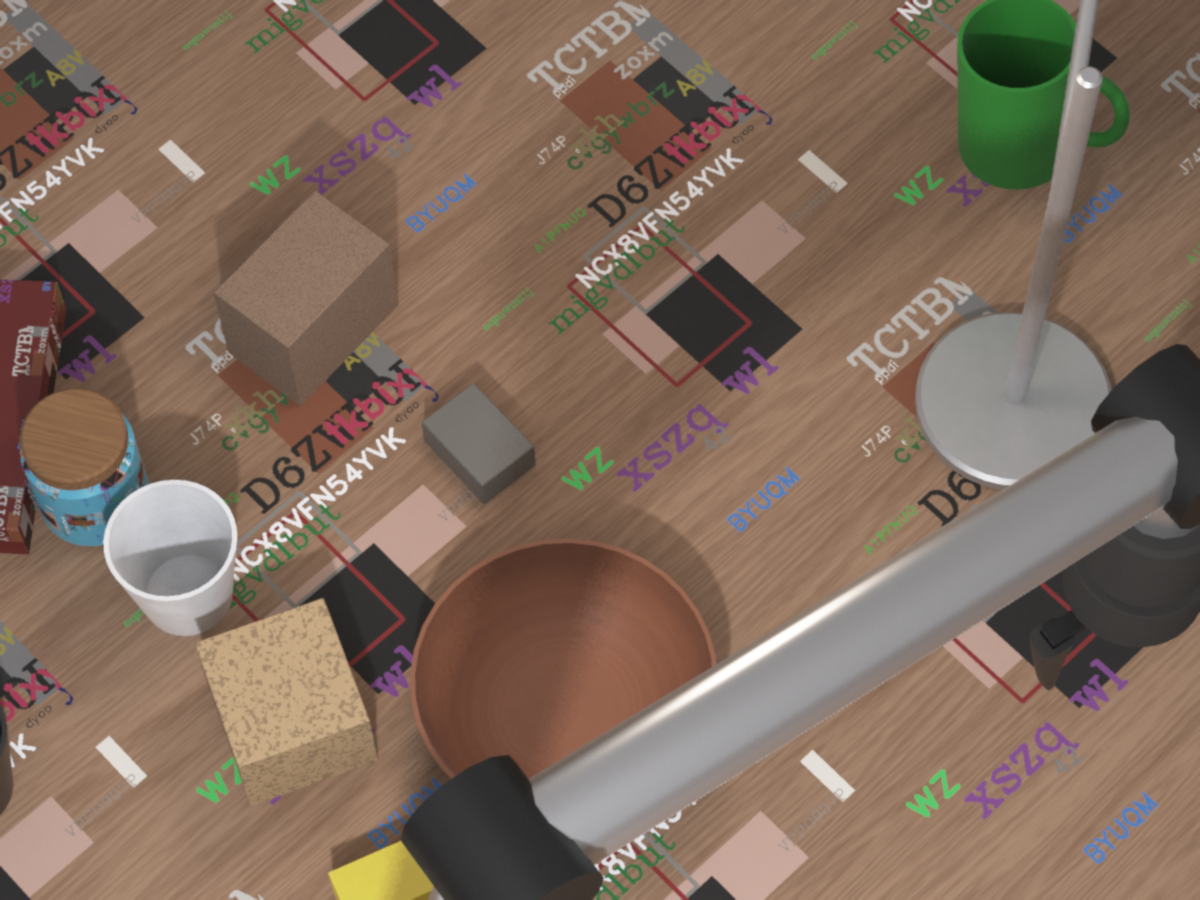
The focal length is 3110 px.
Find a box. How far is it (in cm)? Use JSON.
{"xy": [287, 701], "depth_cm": 189.8}
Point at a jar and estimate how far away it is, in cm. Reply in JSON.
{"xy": [79, 462], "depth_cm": 194.3}
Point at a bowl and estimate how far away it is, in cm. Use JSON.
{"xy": [550, 652], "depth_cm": 198.1}
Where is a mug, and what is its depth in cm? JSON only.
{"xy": [1019, 119], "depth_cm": 196.8}
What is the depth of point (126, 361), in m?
2.083
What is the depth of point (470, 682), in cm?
196.4
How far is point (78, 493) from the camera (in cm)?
195.2
